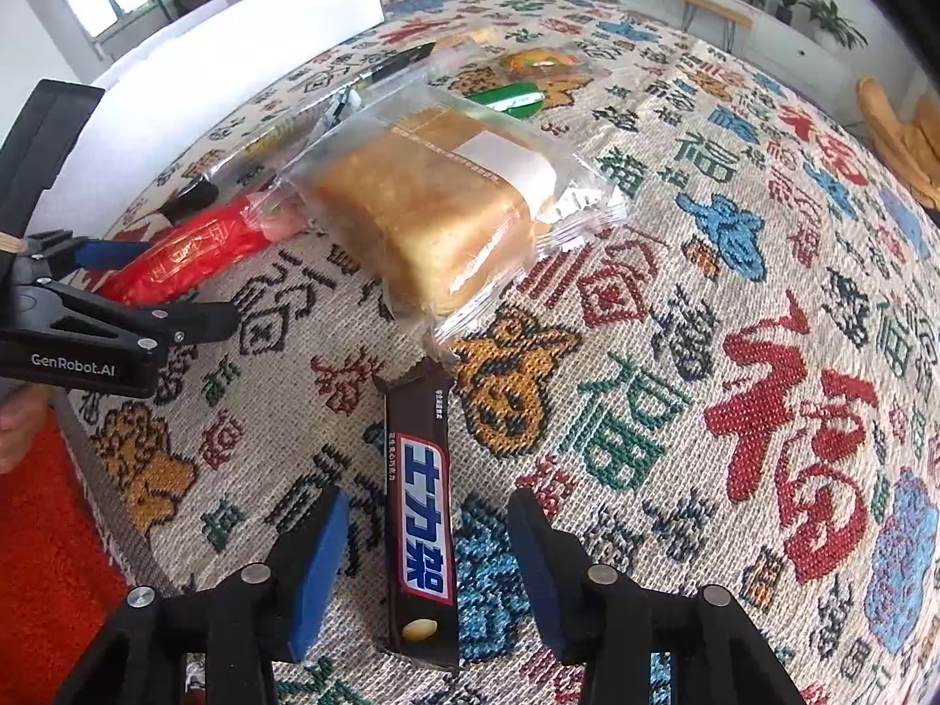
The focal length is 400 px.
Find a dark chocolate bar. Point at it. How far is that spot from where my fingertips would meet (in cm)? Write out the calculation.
Where the fingertips would meet: at (426, 503), depth ≈ 12.9 cm
Dark chocolate bar: at (420, 554), depth ≈ 11.0 cm
Forward = object depth − fingertip depth = 11.0 − 12.9 = -1.9 cm
Right of the fingertips ≈ -0.2 cm
Down from the fingertips ≈ 1.0 cm
Distance = √(forward² + right² + down²) = √((-1.9)² + (-0.2)² + 1.0²) = 2.2 cm
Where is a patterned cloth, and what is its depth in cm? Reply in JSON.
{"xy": [723, 386], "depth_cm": 12.7}
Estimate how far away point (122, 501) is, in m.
0.151
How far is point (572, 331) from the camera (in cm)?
14.5
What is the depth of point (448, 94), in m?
0.139
